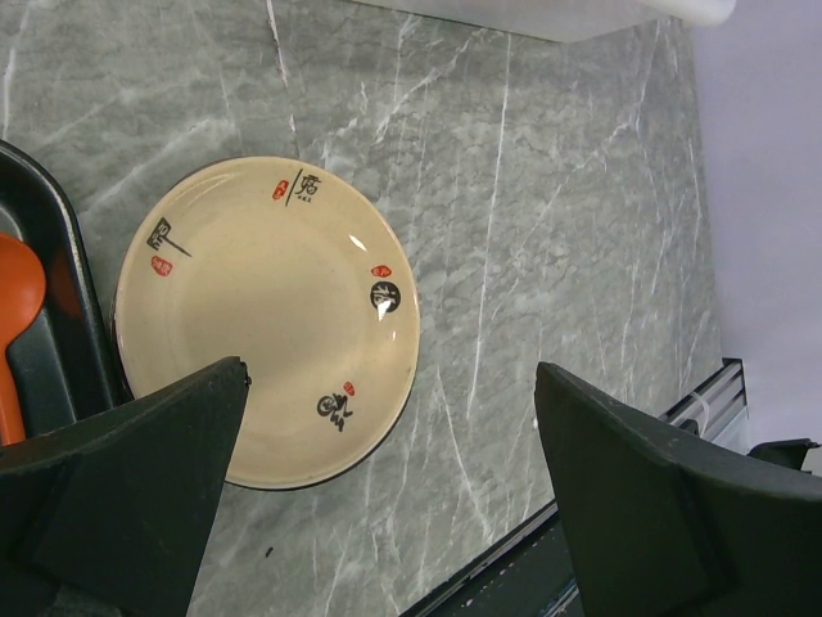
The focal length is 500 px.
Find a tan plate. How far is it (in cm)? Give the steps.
Position in the image: (263, 262)
Endpoints: (153, 208), (392, 425)
Size in pixels = sqrt((392 - 153)**2 + (425 - 208)**2) = 323 px
True size ~ 15.5 cm
Distance from the camera = focal length * true size / size in pixels = 500 * 15.5 / 323 = 24.0 cm
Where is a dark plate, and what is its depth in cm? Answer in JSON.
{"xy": [61, 360], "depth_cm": 20.6}
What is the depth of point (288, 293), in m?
0.254
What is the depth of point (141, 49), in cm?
23.1
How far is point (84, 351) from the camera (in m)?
0.201
